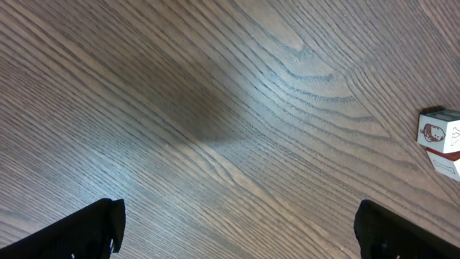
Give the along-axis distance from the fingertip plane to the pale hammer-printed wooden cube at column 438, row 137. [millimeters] about 116 millimeters
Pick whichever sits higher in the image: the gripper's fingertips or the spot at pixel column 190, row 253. the gripper's fingertips
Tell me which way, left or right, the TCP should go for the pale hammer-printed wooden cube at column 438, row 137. right
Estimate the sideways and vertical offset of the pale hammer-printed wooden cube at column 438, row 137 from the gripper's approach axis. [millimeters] 190 millimeters right; 26 millimeters down
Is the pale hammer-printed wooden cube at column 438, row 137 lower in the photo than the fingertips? no
